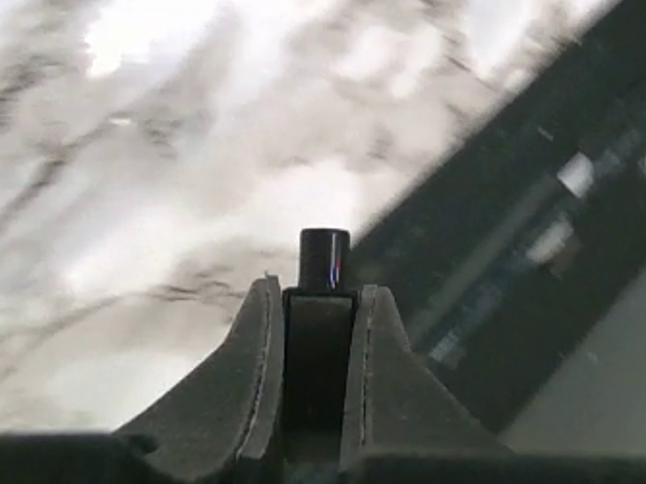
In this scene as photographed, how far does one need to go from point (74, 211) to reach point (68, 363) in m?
0.04

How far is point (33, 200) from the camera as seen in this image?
18.9 centimetres

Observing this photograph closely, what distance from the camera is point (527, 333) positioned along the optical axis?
1.000 ft

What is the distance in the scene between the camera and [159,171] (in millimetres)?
204

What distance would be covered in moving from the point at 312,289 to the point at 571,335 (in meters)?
0.22

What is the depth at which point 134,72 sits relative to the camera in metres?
0.19

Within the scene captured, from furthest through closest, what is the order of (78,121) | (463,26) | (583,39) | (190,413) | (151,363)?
1. (583,39)
2. (463,26)
3. (151,363)
4. (78,121)
5. (190,413)

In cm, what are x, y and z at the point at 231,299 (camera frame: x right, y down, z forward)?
(-2.7, 1.7, 22.8)

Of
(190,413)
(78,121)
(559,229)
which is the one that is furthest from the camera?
(559,229)

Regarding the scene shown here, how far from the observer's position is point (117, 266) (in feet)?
0.67

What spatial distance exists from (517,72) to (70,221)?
0.16m

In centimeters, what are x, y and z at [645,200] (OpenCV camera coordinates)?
(14.0, -1.8, 32.3)

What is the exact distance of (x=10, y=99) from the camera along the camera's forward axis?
0.586 ft

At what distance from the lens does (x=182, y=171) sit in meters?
0.21

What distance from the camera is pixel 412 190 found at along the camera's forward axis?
25.3 centimetres

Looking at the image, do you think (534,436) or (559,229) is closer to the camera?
(559,229)

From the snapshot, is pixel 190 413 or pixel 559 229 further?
pixel 559 229

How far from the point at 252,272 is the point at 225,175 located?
0.105 ft

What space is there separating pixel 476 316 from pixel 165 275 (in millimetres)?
127

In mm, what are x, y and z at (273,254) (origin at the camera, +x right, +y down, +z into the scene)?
(-15, 4, 231)

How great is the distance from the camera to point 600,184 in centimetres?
30.4

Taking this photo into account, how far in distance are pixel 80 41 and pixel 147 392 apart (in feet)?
0.33

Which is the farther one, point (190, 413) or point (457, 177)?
point (457, 177)
